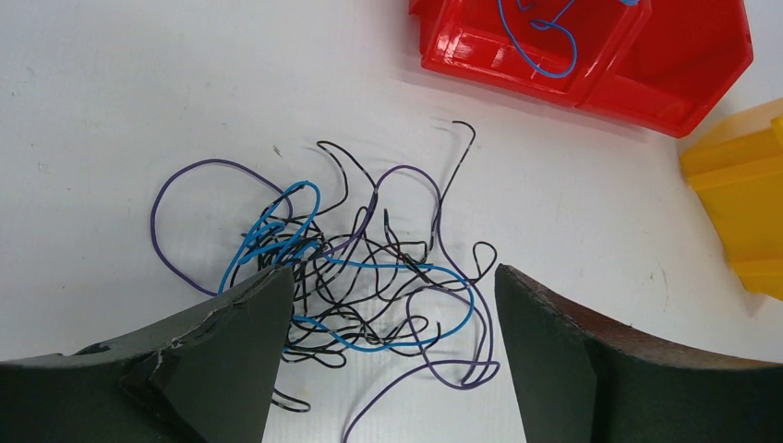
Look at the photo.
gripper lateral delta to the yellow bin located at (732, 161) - Right 28.4 centimeters.
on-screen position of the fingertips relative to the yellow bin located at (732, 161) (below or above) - Below.
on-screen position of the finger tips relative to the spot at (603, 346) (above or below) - Above.
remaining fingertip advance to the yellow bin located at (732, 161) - 16.7 centimeters.
